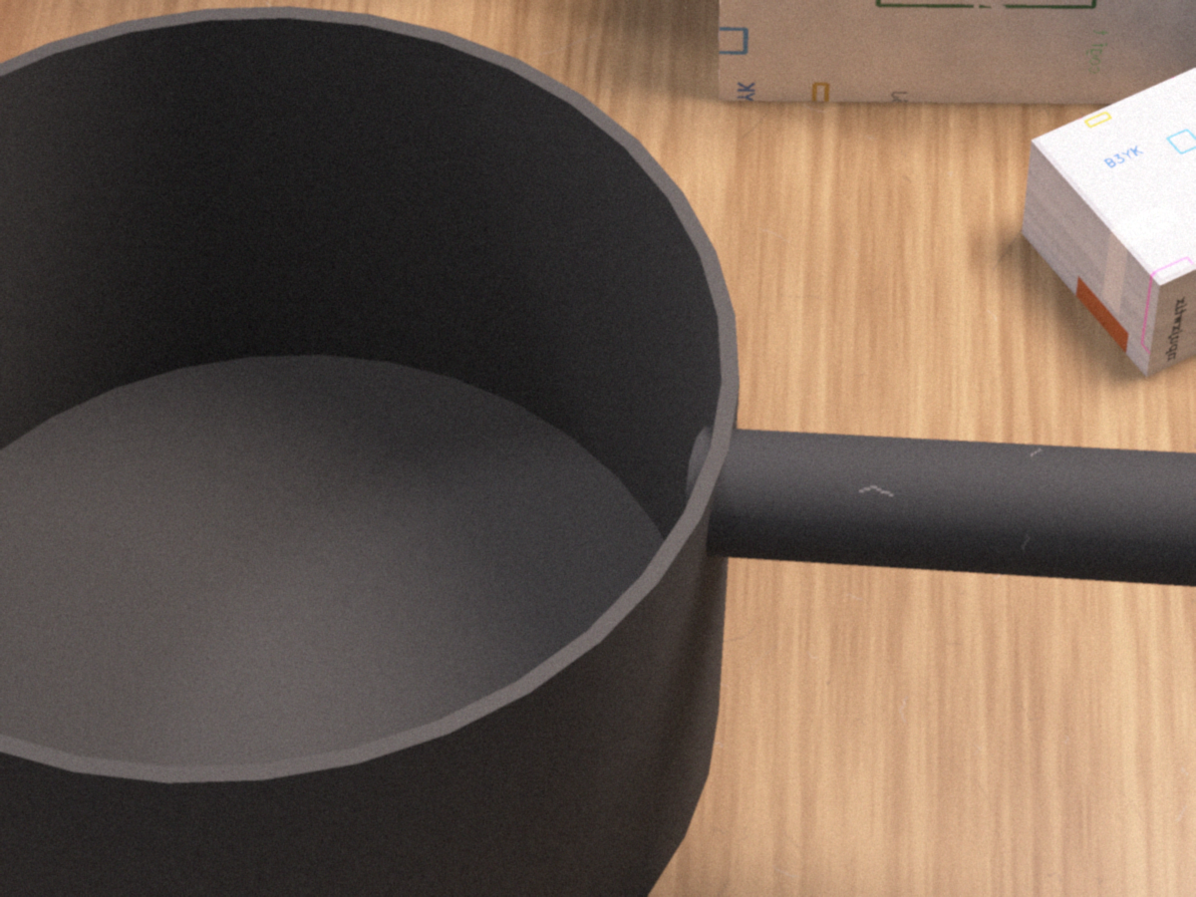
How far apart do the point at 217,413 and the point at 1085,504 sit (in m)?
0.211

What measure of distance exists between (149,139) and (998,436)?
0.175 meters

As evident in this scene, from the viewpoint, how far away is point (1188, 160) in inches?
30.55

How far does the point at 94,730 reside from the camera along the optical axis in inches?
28.50

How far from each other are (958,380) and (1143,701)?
3.29 inches

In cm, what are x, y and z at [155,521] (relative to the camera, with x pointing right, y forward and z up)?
(-8.5, 75.4, -1.4)

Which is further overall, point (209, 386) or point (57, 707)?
point (209, 386)

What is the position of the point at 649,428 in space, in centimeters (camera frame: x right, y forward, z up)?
(1.0, 73.4, 0.4)

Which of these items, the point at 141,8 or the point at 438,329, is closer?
the point at 438,329

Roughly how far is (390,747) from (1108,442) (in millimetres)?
212

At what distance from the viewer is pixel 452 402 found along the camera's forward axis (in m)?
0.772

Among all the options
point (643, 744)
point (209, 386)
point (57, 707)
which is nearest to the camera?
point (643, 744)

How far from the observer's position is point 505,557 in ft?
2.453

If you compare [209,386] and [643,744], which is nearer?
[643,744]

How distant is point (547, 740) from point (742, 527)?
0.158 feet

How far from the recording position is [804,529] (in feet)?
2.103

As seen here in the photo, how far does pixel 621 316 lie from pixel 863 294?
0.086 metres

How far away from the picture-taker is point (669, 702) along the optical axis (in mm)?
665

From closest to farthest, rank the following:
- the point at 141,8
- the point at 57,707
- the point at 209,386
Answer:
the point at 57,707 < the point at 209,386 < the point at 141,8

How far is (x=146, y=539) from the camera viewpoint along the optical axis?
75.2 cm

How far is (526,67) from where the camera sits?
0.703 metres

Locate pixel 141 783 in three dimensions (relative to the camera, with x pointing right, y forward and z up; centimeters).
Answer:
(-7.1, 60.8, -5.2)

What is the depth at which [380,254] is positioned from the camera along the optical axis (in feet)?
2.478
